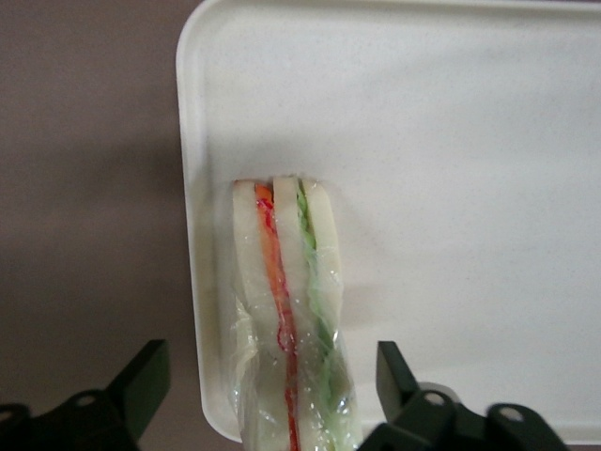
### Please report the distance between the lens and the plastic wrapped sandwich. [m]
0.146 m.

